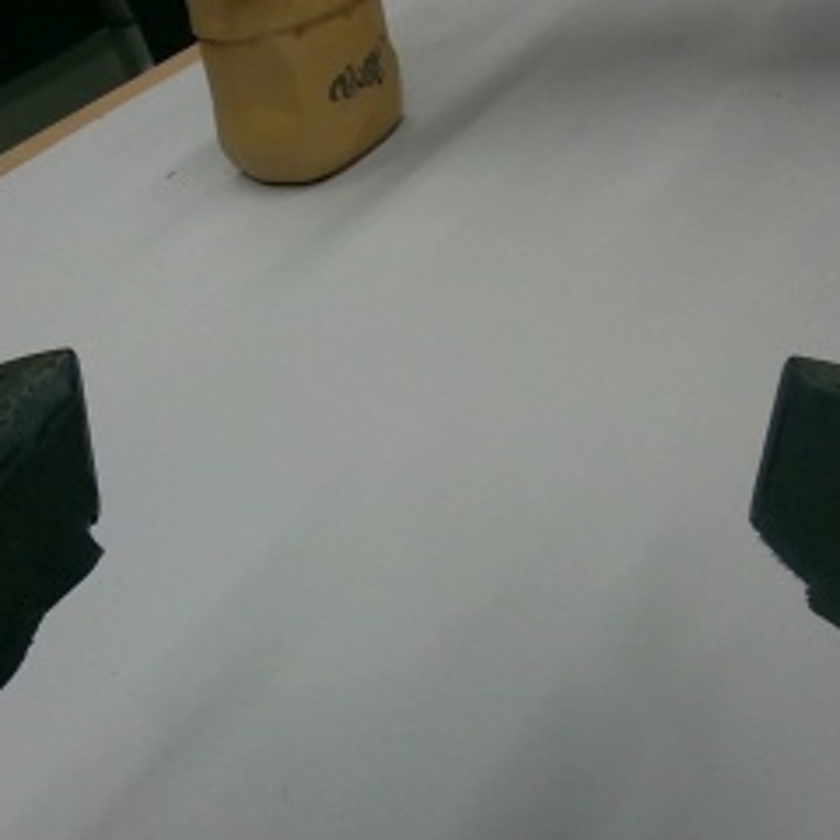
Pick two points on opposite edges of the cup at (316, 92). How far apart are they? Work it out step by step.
Actual size: about 8.0 cm
Edges: (211, 92), (400, 92)
Apparent size = 400 - 211 = 189 px
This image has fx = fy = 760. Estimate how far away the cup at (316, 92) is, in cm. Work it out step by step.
Depth = focal length * actual size / apparent size = 760 * 8.0 / 189 = 32.2 cm
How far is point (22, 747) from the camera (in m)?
0.162
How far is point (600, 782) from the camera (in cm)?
13.1
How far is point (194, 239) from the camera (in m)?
0.310
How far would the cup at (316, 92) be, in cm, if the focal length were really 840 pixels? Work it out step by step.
Depth = focal length * actual size / apparent size = 840 * 8.0 / 189 = 35.6 cm
